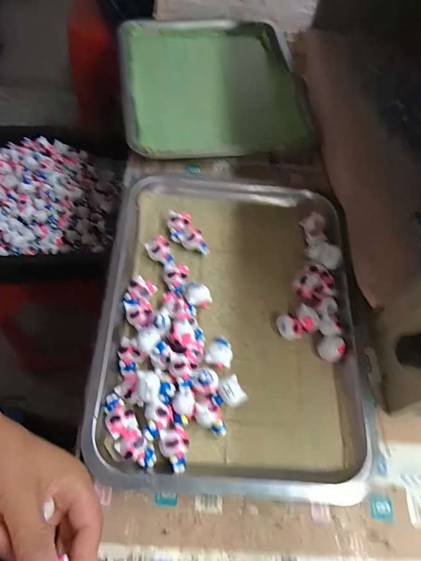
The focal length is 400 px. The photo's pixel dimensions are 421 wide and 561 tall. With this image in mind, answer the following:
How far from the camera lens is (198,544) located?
0.315 m

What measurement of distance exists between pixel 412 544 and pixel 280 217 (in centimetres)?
35.3

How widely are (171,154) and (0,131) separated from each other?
453 millimetres

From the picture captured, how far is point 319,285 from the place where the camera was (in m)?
0.428

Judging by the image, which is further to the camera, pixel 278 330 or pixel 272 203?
pixel 272 203

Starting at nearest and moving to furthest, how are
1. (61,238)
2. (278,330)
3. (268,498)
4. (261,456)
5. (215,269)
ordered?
1. (268,498)
2. (261,456)
3. (278,330)
4. (215,269)
5. (61,238)

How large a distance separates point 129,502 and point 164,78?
72.5cm

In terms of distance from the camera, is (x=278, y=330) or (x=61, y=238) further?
(x=61, y=238)

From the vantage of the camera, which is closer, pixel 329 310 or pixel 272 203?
pixel 329 310

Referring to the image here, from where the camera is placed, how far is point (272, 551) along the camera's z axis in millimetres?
319

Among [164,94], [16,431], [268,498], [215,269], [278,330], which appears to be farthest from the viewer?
[164,94]

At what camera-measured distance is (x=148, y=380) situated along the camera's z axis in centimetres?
33.8

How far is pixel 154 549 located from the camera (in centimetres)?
31.0

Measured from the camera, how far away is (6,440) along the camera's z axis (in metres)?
0.265

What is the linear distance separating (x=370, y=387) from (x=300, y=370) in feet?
0.236

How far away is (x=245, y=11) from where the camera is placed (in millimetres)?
768

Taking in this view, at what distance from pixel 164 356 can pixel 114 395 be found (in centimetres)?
5.7

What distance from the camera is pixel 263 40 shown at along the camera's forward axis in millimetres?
694

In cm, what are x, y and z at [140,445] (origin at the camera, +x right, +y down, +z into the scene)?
(-5.9, 14.0, 32.6)

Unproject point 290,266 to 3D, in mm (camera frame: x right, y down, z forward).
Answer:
(91, -15, 455)

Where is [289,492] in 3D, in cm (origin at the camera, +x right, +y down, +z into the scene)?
(6.6, 17.7, 32.3)

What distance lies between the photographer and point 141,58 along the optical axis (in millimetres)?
726

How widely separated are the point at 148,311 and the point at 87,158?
19.79 inches
